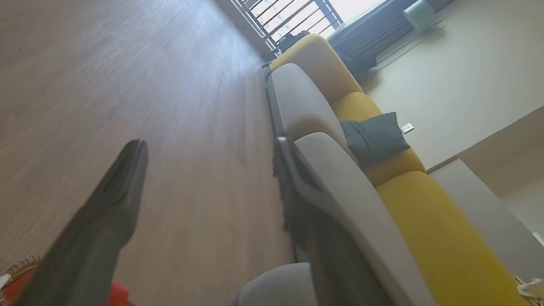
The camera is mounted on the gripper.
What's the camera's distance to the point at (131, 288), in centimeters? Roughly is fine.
69 cm.
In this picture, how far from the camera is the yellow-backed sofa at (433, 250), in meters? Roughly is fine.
It's 1.63 m away.
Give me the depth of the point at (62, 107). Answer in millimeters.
The point at (62, 107) sits about 770 mm away.
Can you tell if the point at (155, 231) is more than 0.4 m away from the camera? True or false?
true
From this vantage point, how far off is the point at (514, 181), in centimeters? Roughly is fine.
Somewhere near 230 cm.
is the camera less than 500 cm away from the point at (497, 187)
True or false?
true
